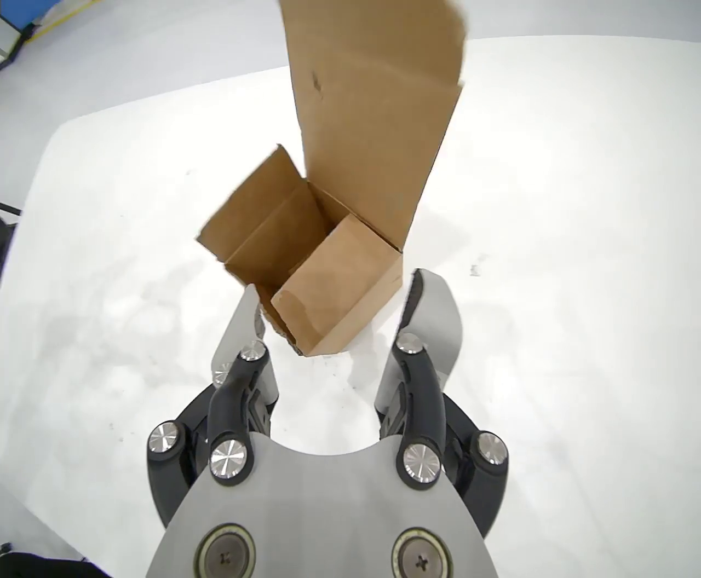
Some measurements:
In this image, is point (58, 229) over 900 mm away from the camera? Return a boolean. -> false
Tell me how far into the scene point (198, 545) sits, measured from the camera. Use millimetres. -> About 48 mm from the camera.
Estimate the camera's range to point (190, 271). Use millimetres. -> Approximately 291 mm.
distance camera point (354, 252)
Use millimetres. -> It's about 153 mm away.
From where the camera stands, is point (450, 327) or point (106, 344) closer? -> It looks like point (450, 327) is nearer.
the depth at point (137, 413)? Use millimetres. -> About 278 mm from the camera.
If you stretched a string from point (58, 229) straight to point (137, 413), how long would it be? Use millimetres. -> It comes to 320 mm.
